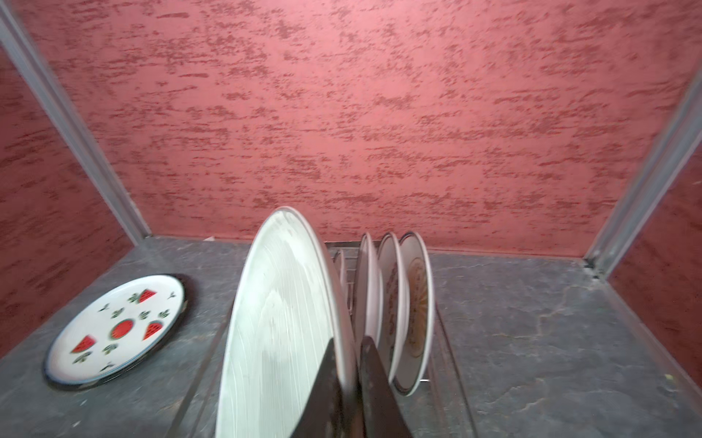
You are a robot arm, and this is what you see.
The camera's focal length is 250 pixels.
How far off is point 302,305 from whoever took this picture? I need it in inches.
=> Approx. 5.4 inches
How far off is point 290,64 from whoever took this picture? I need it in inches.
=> Approx. 17.4 inches
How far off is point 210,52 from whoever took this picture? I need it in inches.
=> Approx. 17.8 inches
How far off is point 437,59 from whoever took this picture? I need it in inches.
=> Approx. 15.9 inches
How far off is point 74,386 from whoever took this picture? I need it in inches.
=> Approx. 14.9 inches
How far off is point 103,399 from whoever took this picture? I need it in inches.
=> Approx. 15.3 inches
